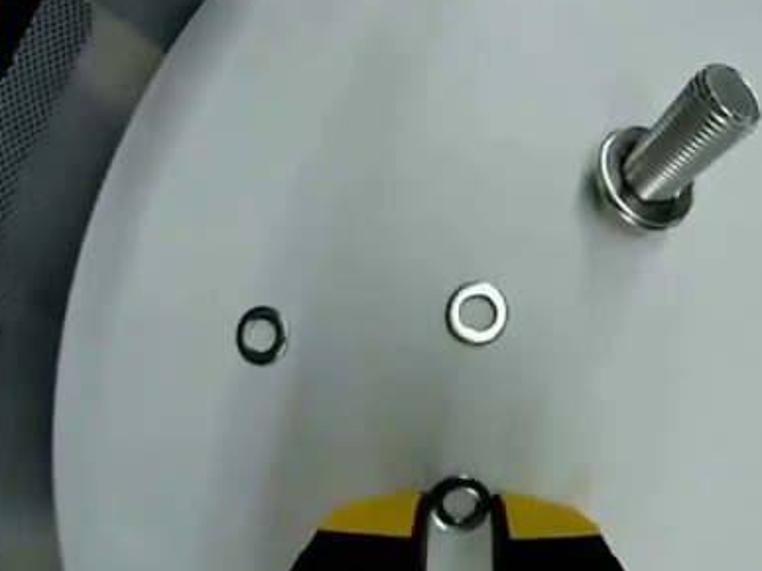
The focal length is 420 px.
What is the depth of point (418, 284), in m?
0.130
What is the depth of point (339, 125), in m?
0.138
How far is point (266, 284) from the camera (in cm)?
13.0
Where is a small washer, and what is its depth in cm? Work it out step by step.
Pixel: (477, 290)
Opposite edges: (477, 282), (477, 345)
Apparent span = 345 − 282 = 63 px
Actual span ≈ 1.9 cm
Distance = focal length × actual span / apparent span = 420 × 1.9 / 63 = 12.7 cm
